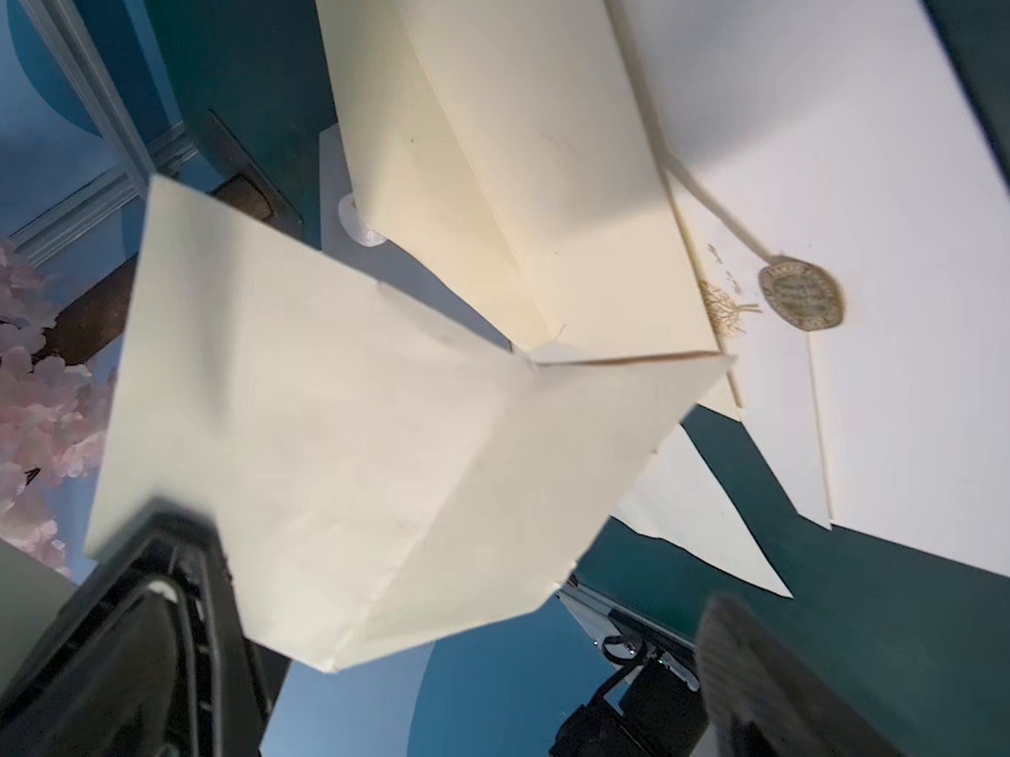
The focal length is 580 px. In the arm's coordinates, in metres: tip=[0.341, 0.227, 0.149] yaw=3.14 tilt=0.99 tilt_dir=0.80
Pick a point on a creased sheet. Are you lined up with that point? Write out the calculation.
Creased sheet: at (355, 437)
Spot straight below the gripper: (861, 157)
Offset right in the image ≈ -0.031 m
Offset up in the image ≈ 0.003 m
Image right, in the arm's axes = (cos(yaw), sin(yaw)) = (cos(3.14), sin(3.14)) = (-1.000, 0.002)
Image up, in the arm's axes = (-sin(yaw), cos(yaw)) = (-0.002, -1.000)
Move = offset right * image right + offset up * image up = -0.031 * (-1.000, 0.002) + 0.003 * (-0.002, -1.000) = (0.031, -0.003) m
New position = tip + move = (0.341, 0.227) + (0.031, -0.003) = (0.372, 0.224) m
Distance to move = sqrt(0.031^2 + (-0.003)^2) = 0.031 m
Lined up (within 0.02 m)? 0.031 >= 0.02, so no
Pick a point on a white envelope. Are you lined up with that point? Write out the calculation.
White envelope: at (937, 278)
Spot straight below the gripper: (861, 157)
Offset right in the image ≈ 0.031 m
Offset up in the image ≈ -0.015 m
Image right, in the arm's axes = (cos(yaw), sin(yaw)) = (cos(3.14), sin(3.14)) = (-1.000, 0.002)
Image up, in the arm's axes = (-sin(yaw), cos(yaw)) = (-0.002, -1.000)
Move = offset right * image right + offset up * image up = 0.031 * (-1.000, 0.002) + (-0.015) * (-0.002, -1.000) = (-0.031, 0.015) m
New position = tip + move = (0.341, 0.227) + (-0.031, 0.015) = (0.310, 0.242) m
Distance to move = sqrt((-0.031)^2 + 0.015^2) = 0.034 m
Lined up (within 0.02 m)? 0.034 >= 0.02, so no
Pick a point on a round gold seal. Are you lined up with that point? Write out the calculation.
Round gold seal: at (799, 295)
Spot straight below the gripper: (861, 157)
Offset right in the image ≈ 0.014 m (as if seen from straight overhead; perspective puts the point's pixel left of the landing spot)
Offset up in the image ≈ -0.046 m
Image right, in the arm's axes = (cos(yaw), sin(yaw)) = (cos(3.14), sin(3.14)) = (-1.000, 0.002)
Image up, in the arm's axes = (-sin(yaw), cos(yaw)) = (-0.002, -1.000)
Move = offset right * image right + offset up * image up = 0.014 * (-1.000, 0.002) + (-0.046) * (-0.002, -1.000) = (-0.014, 0.046) m
New position = tip + move = (0.341, 0.227) + (-0.014, 0.046) = (0.327, 0.273) m
Distance to move = sqrt((-0.014)^2 + 0.046^2) = 0.048 m
Lined up (within 0.02 m)? 0.048 >= 0.02, so no
